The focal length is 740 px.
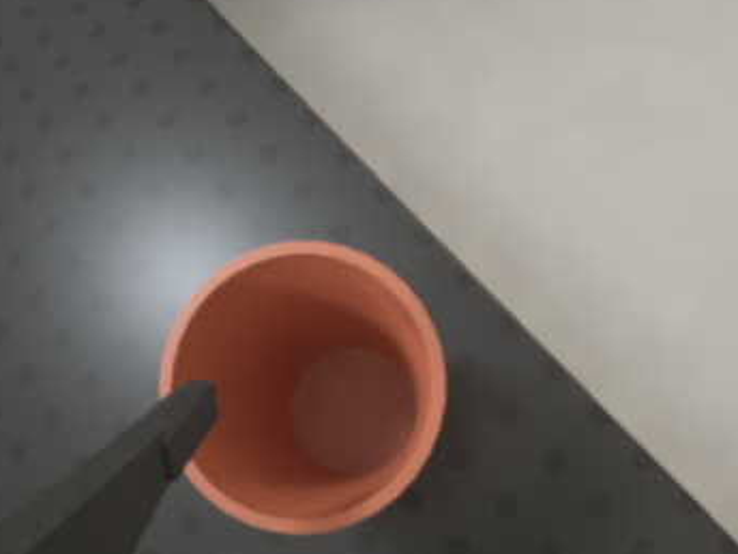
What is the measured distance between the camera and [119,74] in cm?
28.4

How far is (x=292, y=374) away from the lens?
0.23 meters

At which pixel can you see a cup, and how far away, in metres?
[307,385], 0.235 metres

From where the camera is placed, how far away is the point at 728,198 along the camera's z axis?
0.94 meters

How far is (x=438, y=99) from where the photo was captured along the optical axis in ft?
3.42

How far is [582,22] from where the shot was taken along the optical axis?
3.413 feet

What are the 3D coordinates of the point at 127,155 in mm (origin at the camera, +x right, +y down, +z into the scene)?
(-94, -45, 273)

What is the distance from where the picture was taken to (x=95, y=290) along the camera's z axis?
260 millimetres

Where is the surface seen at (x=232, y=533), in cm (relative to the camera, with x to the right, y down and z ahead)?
(-4.6, 8.4, 23.0)

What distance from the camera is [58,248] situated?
0.876ft

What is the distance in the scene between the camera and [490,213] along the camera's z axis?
985 millimetres
